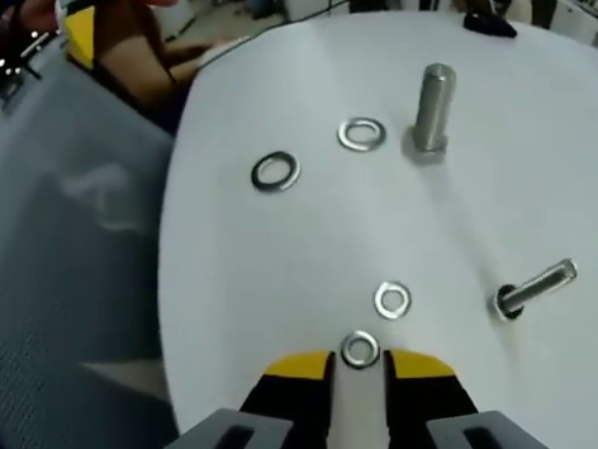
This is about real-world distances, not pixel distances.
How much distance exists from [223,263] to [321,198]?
0.073m

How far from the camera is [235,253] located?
16.3cm

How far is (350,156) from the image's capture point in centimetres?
18.1

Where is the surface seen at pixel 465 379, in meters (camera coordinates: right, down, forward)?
(0.079, 0.077, 0.097)

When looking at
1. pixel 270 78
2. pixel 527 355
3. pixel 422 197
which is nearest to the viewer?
pixel 527 355

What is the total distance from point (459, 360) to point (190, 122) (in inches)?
11.84

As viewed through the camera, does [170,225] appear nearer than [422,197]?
No

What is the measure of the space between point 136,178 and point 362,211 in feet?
0.675

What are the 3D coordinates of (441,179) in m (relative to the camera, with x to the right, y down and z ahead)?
(0.092, -0.030, 0.156)

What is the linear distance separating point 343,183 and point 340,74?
0.145 meters

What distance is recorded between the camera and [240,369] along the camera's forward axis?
127 mm

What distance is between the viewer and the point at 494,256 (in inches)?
4.85

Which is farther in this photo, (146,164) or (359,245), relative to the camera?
(146,164)

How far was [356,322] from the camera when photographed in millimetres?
126

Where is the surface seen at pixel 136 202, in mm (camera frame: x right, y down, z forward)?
(-150, -21, 213)

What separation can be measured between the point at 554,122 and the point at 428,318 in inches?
9.62

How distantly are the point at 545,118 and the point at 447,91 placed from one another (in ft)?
0.549

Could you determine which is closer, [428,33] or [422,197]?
[422,197]

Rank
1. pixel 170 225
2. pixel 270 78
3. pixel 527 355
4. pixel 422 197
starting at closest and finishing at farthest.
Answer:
pixel 527 355, pixel 422 197, pixel 170 225, pixel 270 78

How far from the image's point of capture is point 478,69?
0.716ft

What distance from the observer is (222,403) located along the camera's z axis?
119mm

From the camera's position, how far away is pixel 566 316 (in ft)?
0.299

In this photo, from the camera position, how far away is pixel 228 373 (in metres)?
0.127
